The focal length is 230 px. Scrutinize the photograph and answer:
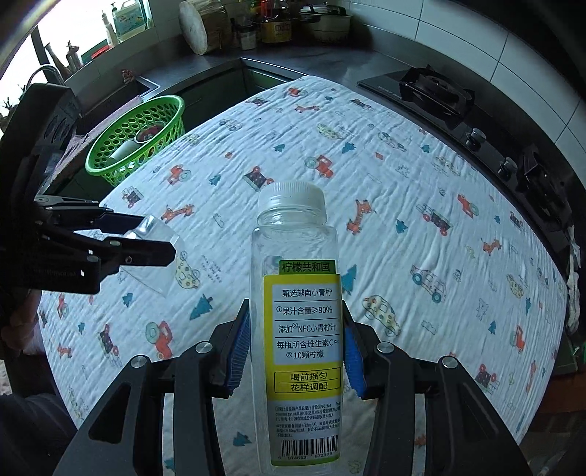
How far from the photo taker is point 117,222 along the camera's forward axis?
15.0 cm

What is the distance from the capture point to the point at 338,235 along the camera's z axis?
24.0cm

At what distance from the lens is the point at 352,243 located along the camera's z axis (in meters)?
0.236

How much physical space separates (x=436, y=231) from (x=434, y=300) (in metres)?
0.090

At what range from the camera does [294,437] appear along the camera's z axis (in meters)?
0.073

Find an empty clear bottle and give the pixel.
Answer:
(300, 256)

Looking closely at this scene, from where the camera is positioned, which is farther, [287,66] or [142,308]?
[287,66]

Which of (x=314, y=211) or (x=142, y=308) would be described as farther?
(x=142, y=308)

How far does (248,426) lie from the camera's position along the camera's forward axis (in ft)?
0.523

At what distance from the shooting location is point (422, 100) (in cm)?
42.1

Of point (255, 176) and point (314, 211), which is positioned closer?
point (314, 211)

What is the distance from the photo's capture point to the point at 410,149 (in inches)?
12.05

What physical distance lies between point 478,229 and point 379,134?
0.717ft

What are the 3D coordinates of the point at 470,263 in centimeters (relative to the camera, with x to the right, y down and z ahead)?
(22.7, 1.8, 22.1)

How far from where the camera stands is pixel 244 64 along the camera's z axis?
579 millimetres

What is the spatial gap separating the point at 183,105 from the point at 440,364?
1.748 ft

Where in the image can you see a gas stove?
(435, 95)

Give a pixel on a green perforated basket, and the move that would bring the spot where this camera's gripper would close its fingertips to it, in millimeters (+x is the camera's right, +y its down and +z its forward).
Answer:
[139, 139], offset (-402, -325, 310)

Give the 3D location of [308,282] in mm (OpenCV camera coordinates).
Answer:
(7, 14, 95)

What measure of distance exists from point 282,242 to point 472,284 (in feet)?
0.834
